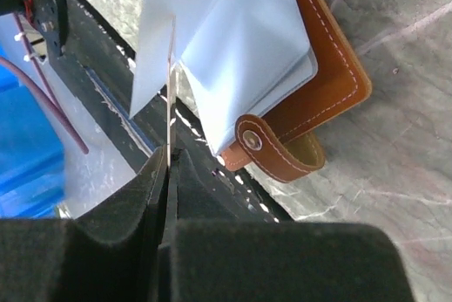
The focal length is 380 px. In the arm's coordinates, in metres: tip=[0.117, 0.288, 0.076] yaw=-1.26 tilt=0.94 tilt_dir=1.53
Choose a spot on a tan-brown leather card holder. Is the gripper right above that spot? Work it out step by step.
Tan-brown leather card holder: pixel (275, 143)
Where the gripper would land: (239, 120)
Gap right in the picture ≈ 0.023 m
Gap up in the picture ≈ 0.002 m
Picture right, in the arm's axes = (cos(yaw), sin(yaw)) = (cos(-1.26), sin(-1.26)) = (0.306, -0.952)
Picture up, in the arm's axes = (-sin(yaw), cos(yaw)) = (0.952, 0.306)
Move = gap right × picture right + gap up × picture up = 0.023 × (0.306, -0.952) + 0.002 × (0.952, 0.306) = (0.009, -0.021) m
Goal = tip + move = (0.117, 0.288) + (0.009, -0.021) = (0.126, 0.267) m
Length of the move = √(0.009² + (-0.021)²) = 0.023 m
Lined up (within 0.02 m)? 0.023 ≥ 0.02, so no
